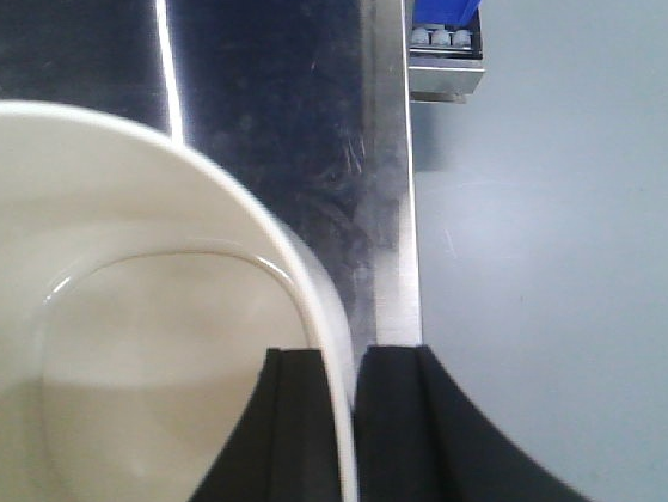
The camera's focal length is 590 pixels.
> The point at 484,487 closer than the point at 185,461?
Yes.
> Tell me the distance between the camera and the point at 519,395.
102.6 centimeters.
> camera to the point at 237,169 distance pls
27.2 centimeters.
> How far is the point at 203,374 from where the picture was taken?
19.7 centimeters.
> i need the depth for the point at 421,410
9.6 centimeters.
